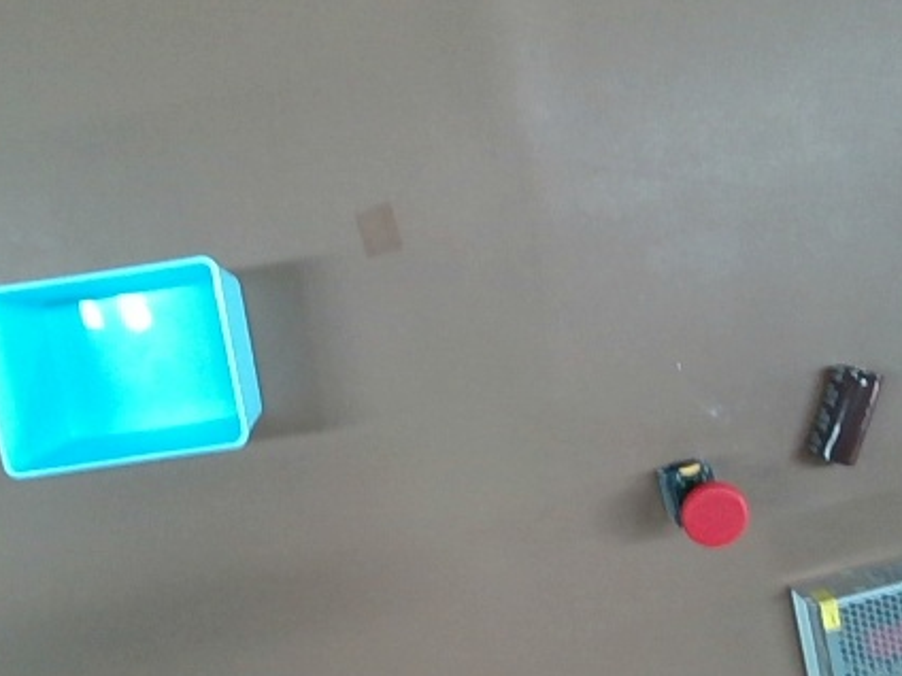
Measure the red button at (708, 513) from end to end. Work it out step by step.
Real span ≈ 3.8 cm
Edge pixels: (681, 513), (747, 513)
Span in pixels = 747 - 681 = 66 px
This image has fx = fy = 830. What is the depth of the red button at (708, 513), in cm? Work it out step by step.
Depth = focal length * real span / span in pixels = 830 * 3.8 / 66 = 47.8 cm
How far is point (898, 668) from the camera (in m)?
0.54
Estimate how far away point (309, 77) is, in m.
0.50
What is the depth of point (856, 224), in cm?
52.0
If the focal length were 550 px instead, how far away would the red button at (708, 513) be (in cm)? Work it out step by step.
Depth = focal length * real span / span in pixels = 550 * 3.8 / 66 = 31.7 cm
